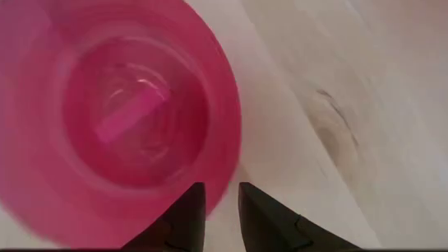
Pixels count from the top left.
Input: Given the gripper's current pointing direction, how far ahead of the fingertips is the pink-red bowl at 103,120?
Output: approximately 5.4 centimetres
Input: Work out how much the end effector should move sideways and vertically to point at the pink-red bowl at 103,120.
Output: left 6.7 centimetres, up 1.6 centimetres
